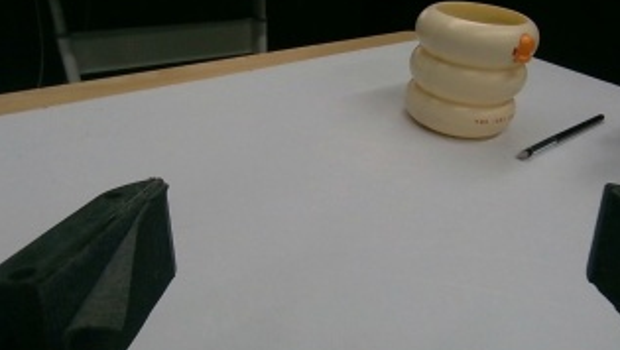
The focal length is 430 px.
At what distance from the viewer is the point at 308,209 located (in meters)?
0.279

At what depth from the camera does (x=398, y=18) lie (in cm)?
125.8

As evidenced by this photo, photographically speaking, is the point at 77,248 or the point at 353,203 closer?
the point at 77,248

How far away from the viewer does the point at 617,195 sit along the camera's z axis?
0.254ft

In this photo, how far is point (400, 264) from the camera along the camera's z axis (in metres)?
0.242

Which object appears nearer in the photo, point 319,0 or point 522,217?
point 522,217

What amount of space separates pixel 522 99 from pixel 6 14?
1.672m

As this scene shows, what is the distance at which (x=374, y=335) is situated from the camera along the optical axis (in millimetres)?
201

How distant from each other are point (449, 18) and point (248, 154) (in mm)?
191

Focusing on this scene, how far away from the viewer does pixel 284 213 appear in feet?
0.904

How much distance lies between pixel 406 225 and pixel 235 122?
0.182 meters

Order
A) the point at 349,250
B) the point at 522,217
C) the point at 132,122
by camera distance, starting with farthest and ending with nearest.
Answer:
the point at 132,122 > the point at 522,217 > the point at 349,250

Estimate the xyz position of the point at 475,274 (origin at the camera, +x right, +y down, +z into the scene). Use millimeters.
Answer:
(94, 57, 238)

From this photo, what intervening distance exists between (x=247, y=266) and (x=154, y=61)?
64.75 inches

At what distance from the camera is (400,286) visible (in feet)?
0.747

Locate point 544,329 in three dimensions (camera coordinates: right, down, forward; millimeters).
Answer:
(119, 78, 208)

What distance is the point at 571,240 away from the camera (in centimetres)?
26.6

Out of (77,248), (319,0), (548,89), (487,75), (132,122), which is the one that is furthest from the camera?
(319,0)

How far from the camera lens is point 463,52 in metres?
0.326

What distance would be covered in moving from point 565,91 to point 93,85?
536mm

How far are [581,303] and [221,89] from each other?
35.5cm

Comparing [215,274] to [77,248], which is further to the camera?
[215,274]

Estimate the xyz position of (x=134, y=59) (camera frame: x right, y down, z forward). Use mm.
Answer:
(-666, -440, 1660)
